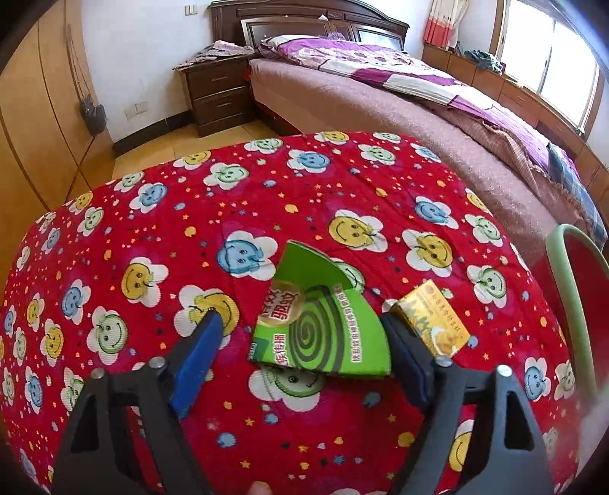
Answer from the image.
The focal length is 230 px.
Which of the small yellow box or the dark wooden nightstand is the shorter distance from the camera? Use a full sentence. Between the dark wooden nightstand and the small yellow box, the nearer to the camera turns out to be the small yellow box.
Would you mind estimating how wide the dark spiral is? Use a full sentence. The physical width of the dark spiral comes out to 3 cm.
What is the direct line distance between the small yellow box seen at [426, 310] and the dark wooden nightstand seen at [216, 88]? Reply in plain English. Straight-line distance, the small yellow box seen at [426, 310] to the dark wooden nightstand seen at [216, 88]: 158 cm.
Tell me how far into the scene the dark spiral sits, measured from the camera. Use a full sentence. From where the picture was taken, the dark spiral is about 10 cm away.
